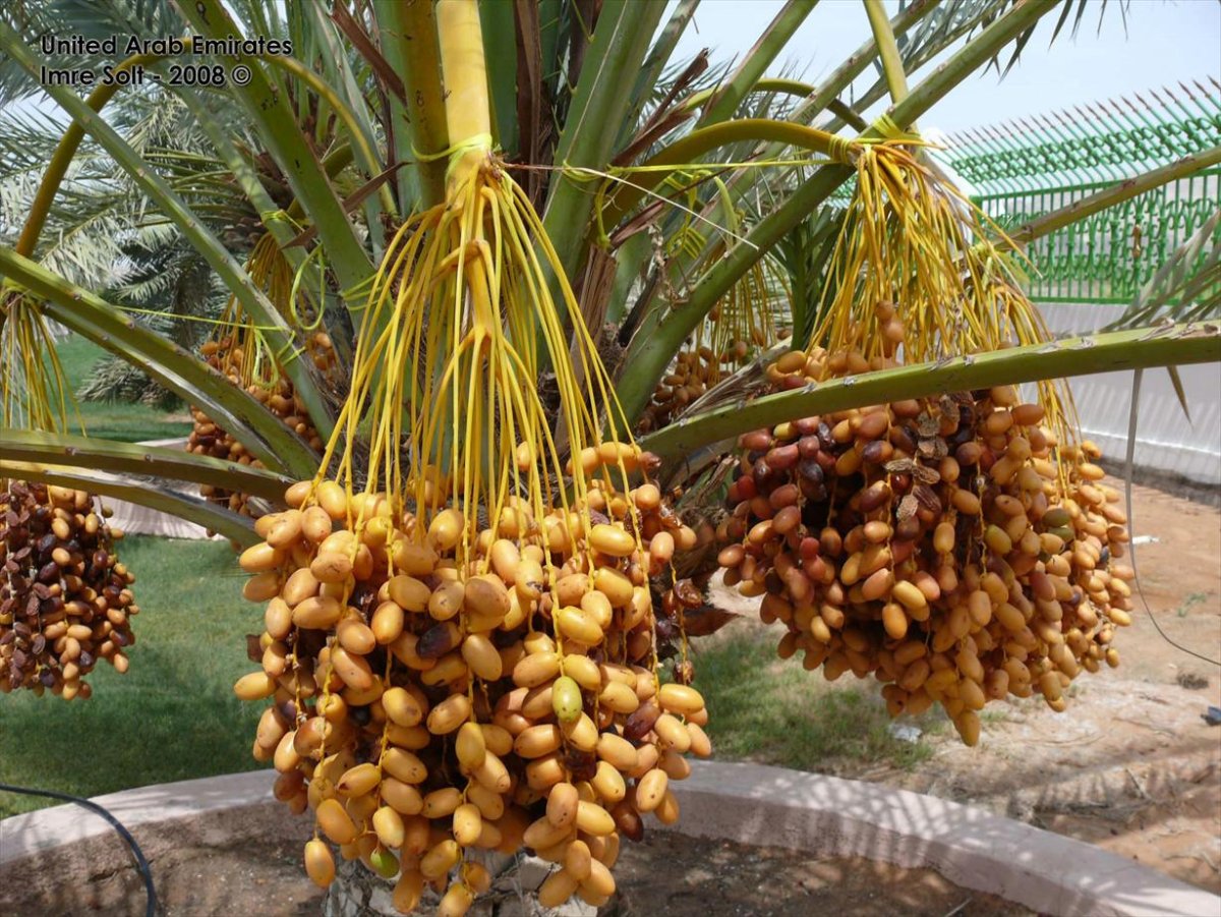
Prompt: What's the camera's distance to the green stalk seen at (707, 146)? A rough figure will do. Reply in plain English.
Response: It's about 1.7 m away.

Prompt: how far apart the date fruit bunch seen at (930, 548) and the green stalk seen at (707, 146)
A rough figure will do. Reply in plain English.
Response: Around 0.5 m, point to point.

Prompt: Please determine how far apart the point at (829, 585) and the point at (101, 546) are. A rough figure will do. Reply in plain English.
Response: That's roughly 1.1 m.

